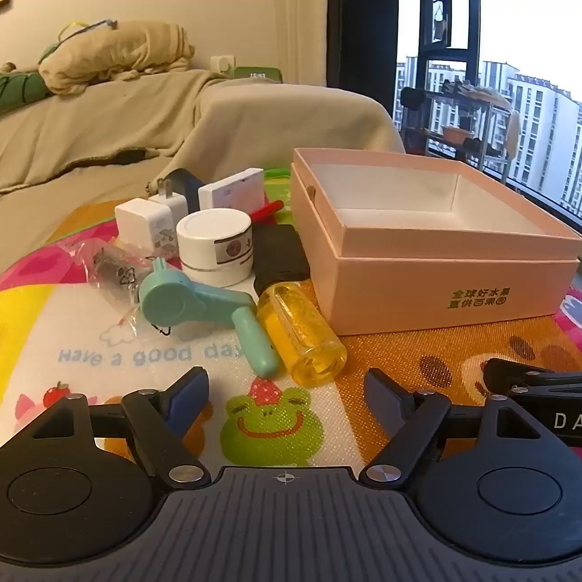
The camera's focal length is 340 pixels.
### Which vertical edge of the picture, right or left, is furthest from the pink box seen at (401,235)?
left

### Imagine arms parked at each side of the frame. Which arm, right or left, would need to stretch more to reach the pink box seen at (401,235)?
left

